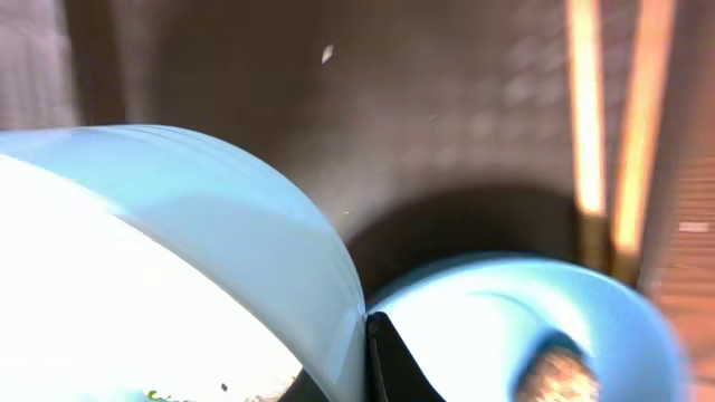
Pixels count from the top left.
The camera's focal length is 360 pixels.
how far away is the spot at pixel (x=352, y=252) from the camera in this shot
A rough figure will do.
8 inches

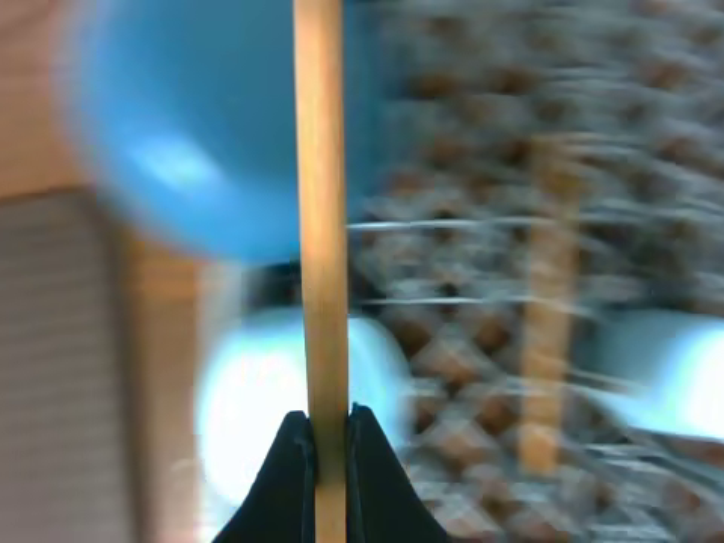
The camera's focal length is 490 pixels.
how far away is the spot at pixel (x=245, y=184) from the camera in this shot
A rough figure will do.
9 inches

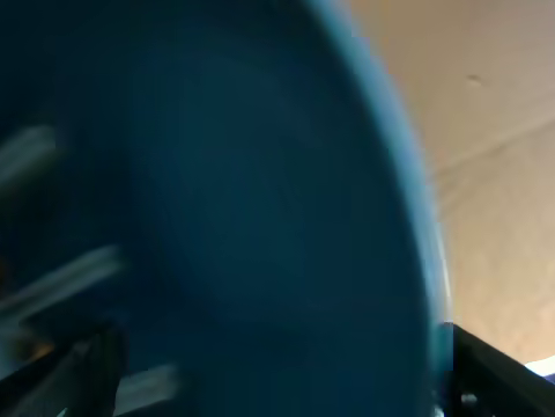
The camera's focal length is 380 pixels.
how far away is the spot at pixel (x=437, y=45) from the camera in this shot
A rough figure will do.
24 inches

